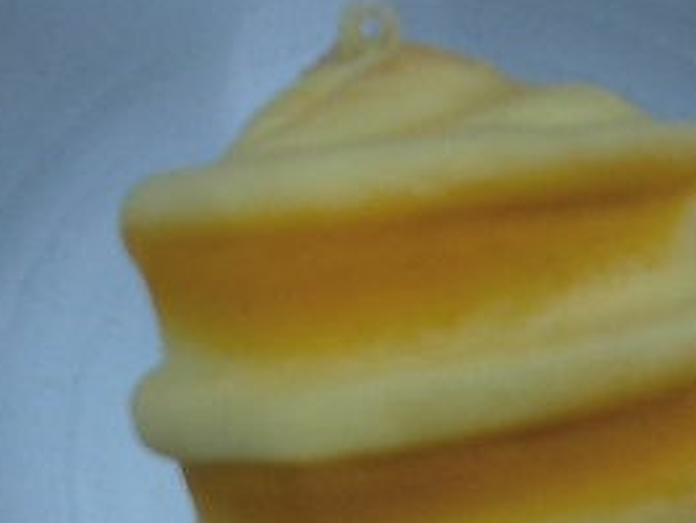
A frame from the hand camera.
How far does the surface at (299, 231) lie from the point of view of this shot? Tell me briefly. Maybe 10.5 cm.
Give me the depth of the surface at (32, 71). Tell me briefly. Maybe 17.6 cm.
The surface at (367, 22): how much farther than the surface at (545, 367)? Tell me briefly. Around 7.6 cm, I think.
